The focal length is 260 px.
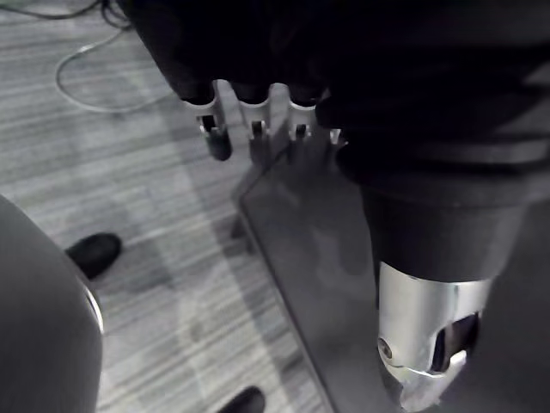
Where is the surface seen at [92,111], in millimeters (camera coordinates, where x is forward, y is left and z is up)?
(544, 397, 217)

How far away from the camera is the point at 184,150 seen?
59.4cm

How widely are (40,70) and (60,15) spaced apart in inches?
5.60

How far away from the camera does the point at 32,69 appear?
52.0 cm

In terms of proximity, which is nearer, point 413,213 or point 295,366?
point 413,213

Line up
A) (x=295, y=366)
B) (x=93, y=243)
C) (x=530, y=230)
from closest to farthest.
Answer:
1. (x=530, y=230)
2. (x=93, y=243)
3. (x=295, y=366)

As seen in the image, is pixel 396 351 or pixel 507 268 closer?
pixel 396 351

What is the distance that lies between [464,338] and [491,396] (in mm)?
116

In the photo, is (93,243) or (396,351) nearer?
(396,351)

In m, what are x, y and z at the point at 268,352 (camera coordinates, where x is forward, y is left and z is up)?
(0.583, 0.032, -0.306)

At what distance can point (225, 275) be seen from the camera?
1.901ft

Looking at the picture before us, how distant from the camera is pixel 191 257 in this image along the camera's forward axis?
56.1 centimetres

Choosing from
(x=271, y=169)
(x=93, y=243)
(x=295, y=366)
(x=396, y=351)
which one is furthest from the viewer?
(x=295, y=366)

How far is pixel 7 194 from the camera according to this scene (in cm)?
47.2

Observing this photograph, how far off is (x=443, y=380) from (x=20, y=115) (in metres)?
0.741

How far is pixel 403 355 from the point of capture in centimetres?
6.9

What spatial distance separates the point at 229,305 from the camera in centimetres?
57.0

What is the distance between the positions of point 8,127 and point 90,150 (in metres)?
0.144

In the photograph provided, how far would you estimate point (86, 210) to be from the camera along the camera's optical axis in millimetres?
510

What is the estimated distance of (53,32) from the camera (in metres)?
0.545

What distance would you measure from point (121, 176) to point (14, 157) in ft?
0.601

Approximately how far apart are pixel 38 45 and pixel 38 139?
0.693ft

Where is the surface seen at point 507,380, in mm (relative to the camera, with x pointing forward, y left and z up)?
(123, -107, -78)
